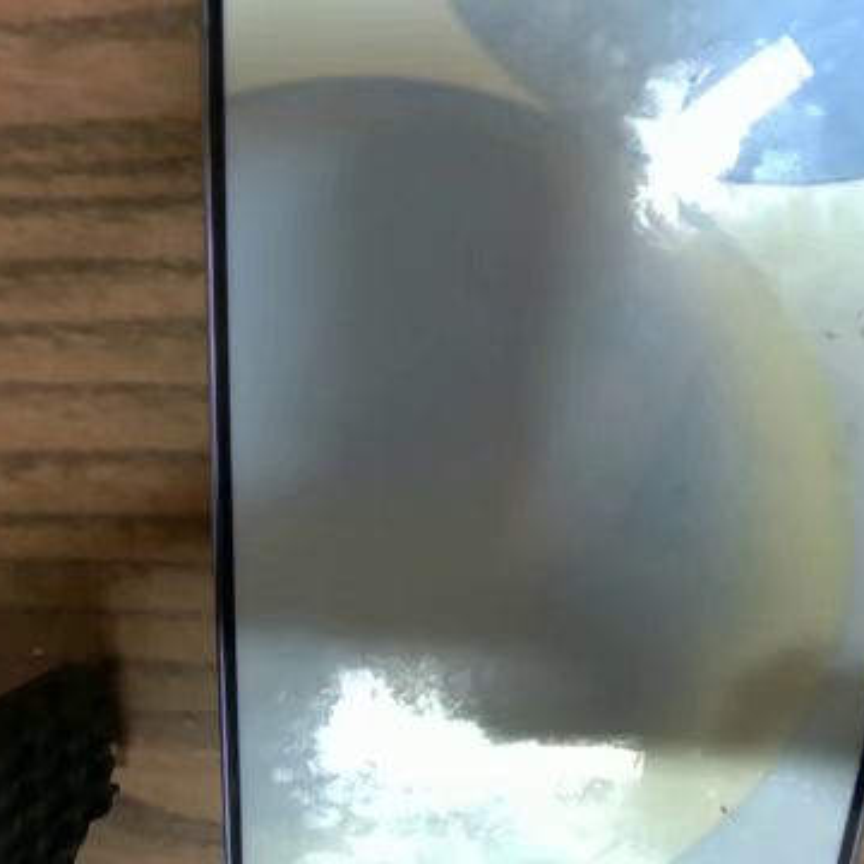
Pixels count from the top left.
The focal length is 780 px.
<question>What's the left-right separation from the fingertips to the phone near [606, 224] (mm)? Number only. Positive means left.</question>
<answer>-13</answer>
